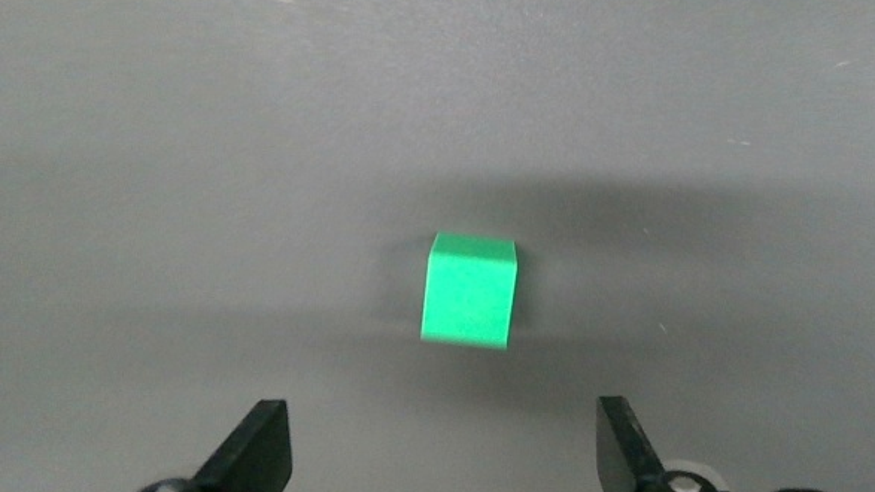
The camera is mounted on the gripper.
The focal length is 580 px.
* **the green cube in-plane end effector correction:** 7mm right / 40mm up
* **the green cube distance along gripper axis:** 56mm
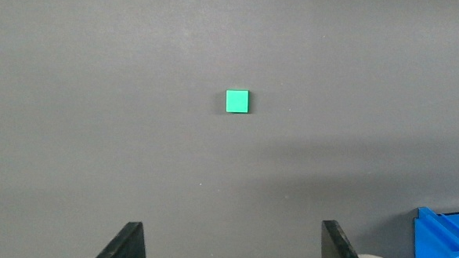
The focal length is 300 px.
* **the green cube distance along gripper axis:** 343mm
